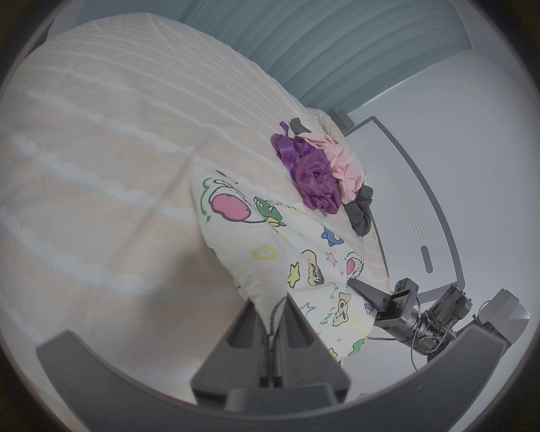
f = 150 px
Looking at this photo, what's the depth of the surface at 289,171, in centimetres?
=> 31.9 centimetres
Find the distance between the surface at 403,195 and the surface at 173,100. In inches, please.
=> 45.8 inches
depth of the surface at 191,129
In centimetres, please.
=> 17.7 centimetres
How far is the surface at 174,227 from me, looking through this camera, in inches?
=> 4.9 inches
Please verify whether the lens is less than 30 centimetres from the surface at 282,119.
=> nope
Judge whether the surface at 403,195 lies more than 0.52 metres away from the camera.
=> yep
